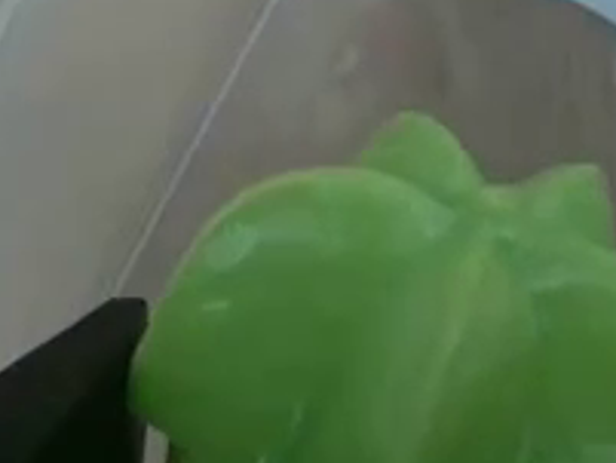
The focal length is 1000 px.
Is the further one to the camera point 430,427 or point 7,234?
point 7,234

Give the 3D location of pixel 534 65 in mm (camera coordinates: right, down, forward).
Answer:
(25, -19, 112)

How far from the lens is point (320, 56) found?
0.115 meters

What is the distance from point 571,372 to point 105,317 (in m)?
0.045

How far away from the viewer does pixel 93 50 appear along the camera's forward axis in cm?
11.8

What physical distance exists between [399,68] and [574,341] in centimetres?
4.4

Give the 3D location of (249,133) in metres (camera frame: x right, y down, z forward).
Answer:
(-0.007, -0.012, 0.117)

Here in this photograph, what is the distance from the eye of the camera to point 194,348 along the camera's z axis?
8.5 cm

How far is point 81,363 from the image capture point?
86 millimetres

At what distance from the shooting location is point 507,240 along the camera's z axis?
0.083m

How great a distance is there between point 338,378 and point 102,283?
4.9 centimetres

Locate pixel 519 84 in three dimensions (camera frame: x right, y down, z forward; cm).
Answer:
(2.4, -1.7, 11.2)

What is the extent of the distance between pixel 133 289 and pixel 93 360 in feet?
0.119

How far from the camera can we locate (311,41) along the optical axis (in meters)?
0.114

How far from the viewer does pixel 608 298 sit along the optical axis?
0.266ft

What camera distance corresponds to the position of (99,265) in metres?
0.123

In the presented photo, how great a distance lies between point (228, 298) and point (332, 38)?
1.64 inches

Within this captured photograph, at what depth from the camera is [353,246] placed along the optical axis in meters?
0.083

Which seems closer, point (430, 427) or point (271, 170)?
point (430, 427)

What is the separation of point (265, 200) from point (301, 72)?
0.034 meters
